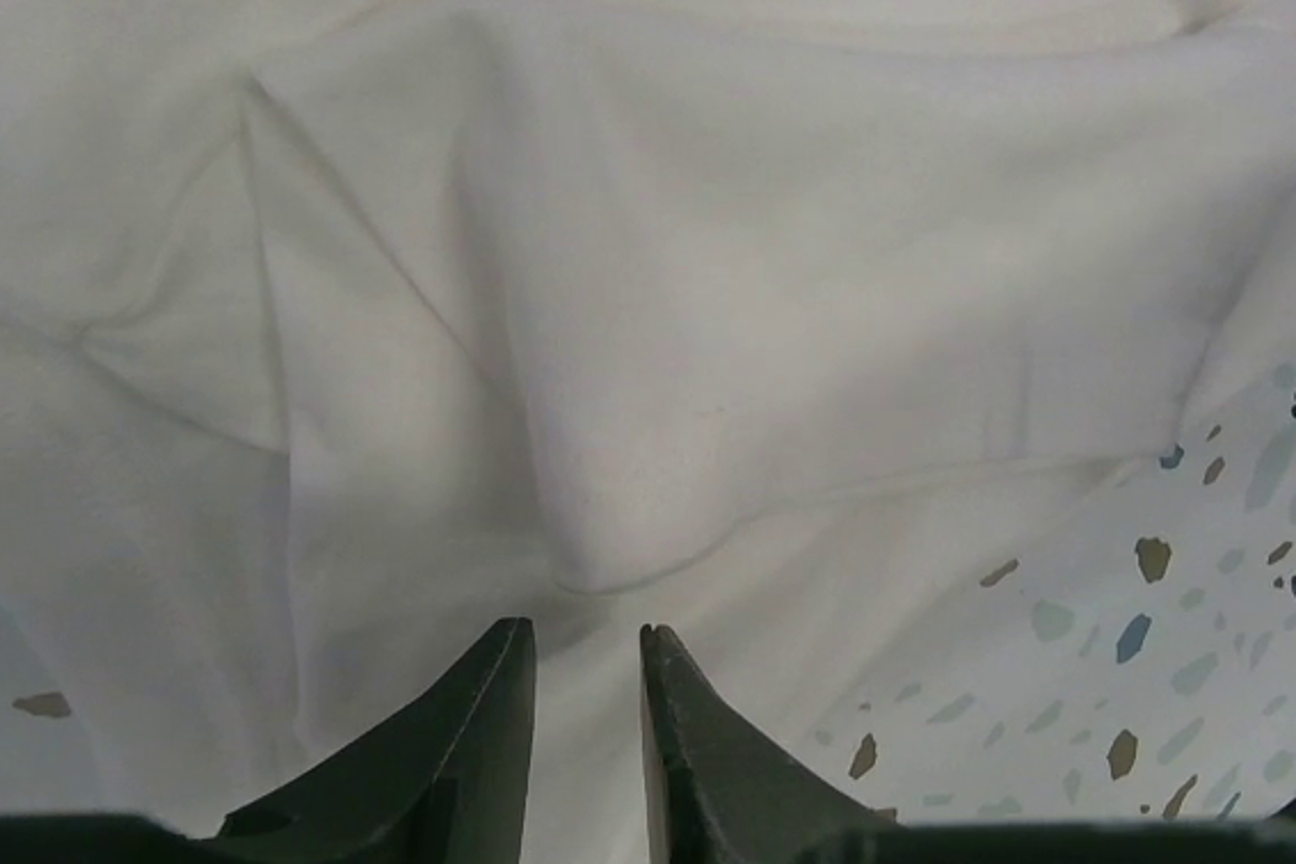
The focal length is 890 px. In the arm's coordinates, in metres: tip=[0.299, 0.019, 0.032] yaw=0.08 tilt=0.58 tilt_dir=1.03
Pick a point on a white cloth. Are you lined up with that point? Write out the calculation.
White cloth: pixel (689, 277)
Spot straight below the gripper: (551, 588)
Offset right in the image ≈ 0.019 m
Offset up in the image ≈ 0.058 m
Image right, in the arm's axes = (cos(yaw), sin(yaw)) = (cos(0.08), sin(0.08)) = (0.997, 0.080)
Image up, in the arm's axes = (-sin(yaw), cos(yaw)) = (-0.080, 0.997)
Move = offset right × image right + offset up × image up = 0.019 × (0.997, 0.080) + 0.058 × (-0.080, 0.997) = (0.014, 0.059) m
New position = tip + move = (0.299, 0.019) + (0.014, 0.059) = (0.313, 0.078) m
Distance to move = √(0.014² + 0.059²) = 0.061 m
Lined up (within 0.02 m)? 0.061 ≥ 0.02, so no
